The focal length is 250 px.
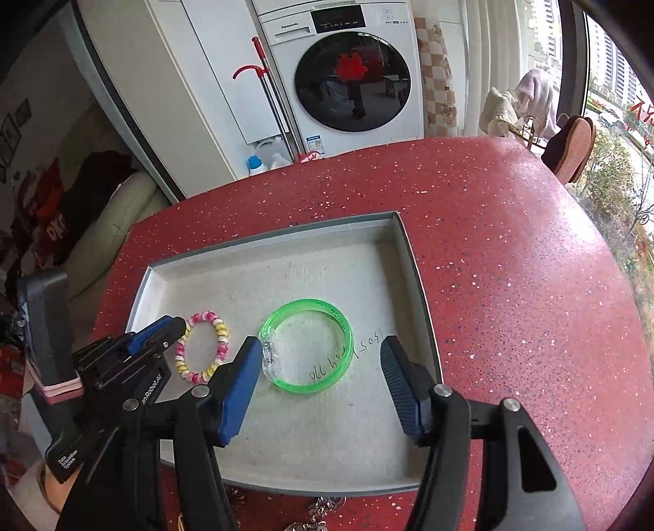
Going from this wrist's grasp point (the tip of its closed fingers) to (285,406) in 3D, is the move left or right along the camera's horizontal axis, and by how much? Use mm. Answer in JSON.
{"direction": "left", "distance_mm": 27}

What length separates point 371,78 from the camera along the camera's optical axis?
777 millimetres

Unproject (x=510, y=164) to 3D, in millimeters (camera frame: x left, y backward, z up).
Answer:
(-270, -254, 163)

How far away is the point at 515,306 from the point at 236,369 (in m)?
0.213

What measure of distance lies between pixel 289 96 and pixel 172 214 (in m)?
0.804

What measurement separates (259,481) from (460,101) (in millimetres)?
1454

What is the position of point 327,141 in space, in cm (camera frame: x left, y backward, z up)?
(-3.4, -104.4, 64.1)

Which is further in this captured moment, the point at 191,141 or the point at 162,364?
the point at 191,141

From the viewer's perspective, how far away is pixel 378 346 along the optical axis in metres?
0.179

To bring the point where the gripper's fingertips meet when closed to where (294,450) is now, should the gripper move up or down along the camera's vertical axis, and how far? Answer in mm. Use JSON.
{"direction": "down", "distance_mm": 87}

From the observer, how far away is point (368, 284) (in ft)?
0.686

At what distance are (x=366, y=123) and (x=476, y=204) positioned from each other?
95.8cm

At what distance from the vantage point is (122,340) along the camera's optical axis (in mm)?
166

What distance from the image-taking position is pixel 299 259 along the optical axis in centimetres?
24.1

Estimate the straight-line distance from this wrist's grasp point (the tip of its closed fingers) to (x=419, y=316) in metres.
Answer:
0.078

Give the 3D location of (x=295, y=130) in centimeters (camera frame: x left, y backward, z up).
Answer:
(11.0, -98.5, 66.7)

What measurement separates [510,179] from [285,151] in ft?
3.523

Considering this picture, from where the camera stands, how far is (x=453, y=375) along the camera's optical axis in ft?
0.511

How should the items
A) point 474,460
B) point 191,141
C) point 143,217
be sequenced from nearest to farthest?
point 474,460 < point 191,141 < point 143,217

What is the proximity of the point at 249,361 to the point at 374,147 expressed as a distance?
13.56 inches

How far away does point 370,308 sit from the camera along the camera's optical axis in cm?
19.7

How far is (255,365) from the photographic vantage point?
0.349 ft

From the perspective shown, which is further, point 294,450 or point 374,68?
point 374,68

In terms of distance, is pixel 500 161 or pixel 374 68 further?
pixel 374 68

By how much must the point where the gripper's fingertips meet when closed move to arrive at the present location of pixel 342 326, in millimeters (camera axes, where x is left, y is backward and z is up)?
(-16, -60, 0)

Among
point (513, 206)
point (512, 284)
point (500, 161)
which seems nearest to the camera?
point (512, 284)

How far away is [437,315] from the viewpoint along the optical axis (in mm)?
183
